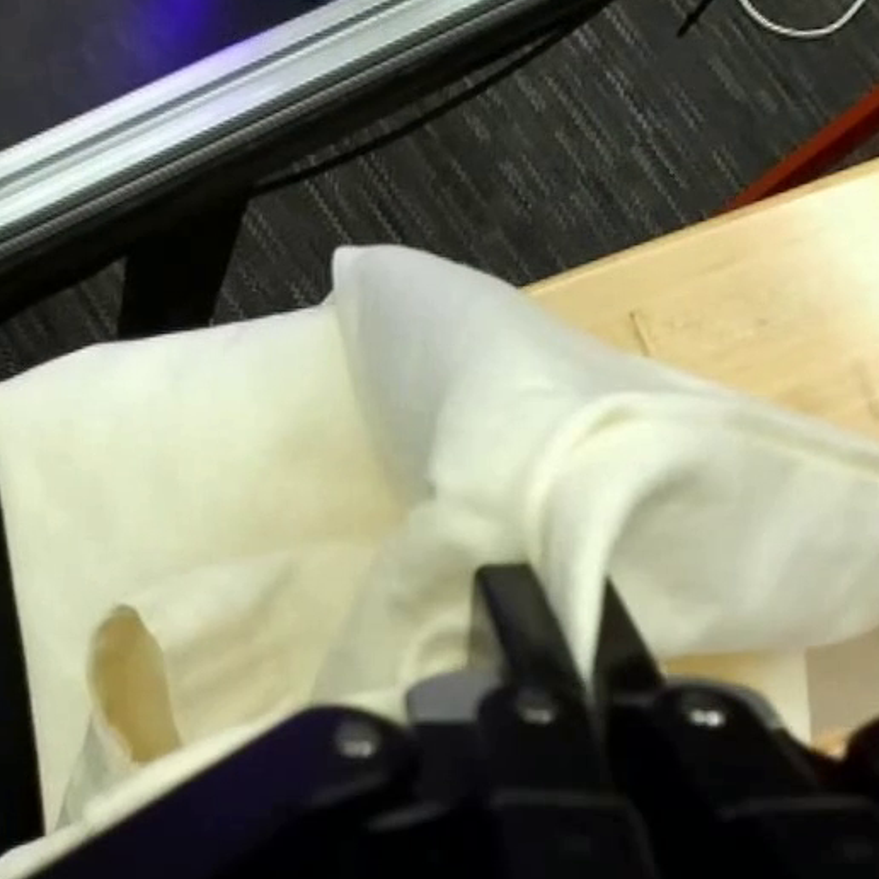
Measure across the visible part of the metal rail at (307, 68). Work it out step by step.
Physical size ≈ 3.2 cm
Endpoints: (287, 24), (325, 107)
Size in the image = sqrt((325 - 287)^2 + (107 - 24)^2) = 91 px
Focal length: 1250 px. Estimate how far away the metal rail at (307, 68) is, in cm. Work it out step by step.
Depth = focal length * physical size / size in the image = 1250 * 3.2 / 91 = 44.0 cm
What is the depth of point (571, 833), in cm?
9.8
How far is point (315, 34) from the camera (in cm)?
46.0
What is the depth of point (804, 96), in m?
1.573
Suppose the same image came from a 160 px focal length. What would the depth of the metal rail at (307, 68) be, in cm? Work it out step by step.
Depth = focal length * physical size / size in the image = 160 * 3.2 / 91 = 5.6 cm
